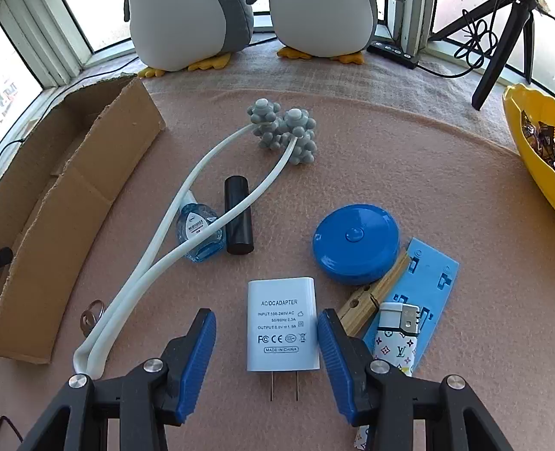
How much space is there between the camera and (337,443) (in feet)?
0.344

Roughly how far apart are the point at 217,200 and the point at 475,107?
0.295 metres

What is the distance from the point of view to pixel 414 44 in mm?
257

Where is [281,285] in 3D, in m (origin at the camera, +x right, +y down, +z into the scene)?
(0.002, 0.027, 0.119)

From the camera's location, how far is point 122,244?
17.9 cm

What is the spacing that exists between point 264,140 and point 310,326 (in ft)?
0.445

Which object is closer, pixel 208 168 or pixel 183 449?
pixel 183 449

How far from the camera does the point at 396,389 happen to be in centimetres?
6.1

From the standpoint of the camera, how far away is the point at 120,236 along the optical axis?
0.183 m

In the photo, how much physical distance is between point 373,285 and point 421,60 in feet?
1.050

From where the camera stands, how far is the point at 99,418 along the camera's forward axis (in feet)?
0.166

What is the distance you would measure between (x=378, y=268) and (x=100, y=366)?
0.182m

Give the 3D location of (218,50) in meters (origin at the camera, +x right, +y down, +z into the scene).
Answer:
(-0.071, -0.224, 0.280)

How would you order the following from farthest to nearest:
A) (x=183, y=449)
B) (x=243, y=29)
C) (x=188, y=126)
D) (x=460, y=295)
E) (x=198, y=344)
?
(x=243, y=29), (x=188, y=126), (x=460, y=295), (x=183, y=449), (x=198, y=344)

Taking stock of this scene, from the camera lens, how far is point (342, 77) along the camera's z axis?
0.250 metres

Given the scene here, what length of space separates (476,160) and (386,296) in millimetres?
159

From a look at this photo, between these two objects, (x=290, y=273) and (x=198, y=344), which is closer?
(x=198, y=344)

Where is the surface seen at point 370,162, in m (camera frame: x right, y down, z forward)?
(0.070, -0.048, 0.188)

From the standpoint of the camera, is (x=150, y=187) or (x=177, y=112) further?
(x=177, y=112)

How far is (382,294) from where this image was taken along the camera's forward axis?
0.435 ft

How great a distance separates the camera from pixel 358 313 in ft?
0.418

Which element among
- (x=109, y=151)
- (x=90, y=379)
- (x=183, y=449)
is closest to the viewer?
(x=90, y=379)

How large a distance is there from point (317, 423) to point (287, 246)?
10.6 centimetres
